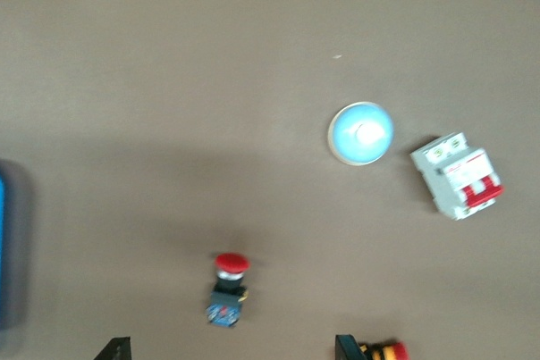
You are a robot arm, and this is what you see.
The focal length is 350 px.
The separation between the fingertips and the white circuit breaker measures 25.8 centimeters.
